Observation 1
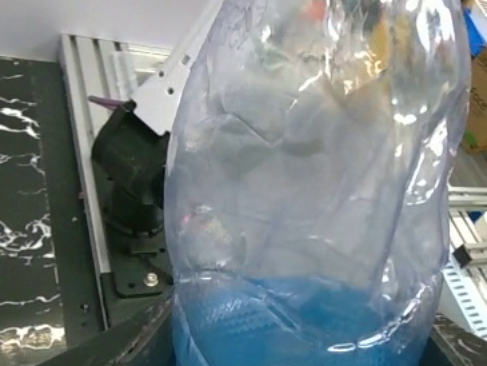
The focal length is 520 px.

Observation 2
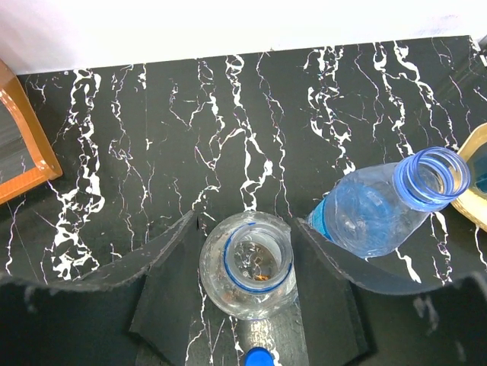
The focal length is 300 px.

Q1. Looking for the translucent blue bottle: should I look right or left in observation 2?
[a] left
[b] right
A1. [b]

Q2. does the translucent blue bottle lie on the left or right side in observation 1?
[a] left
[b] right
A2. [b]

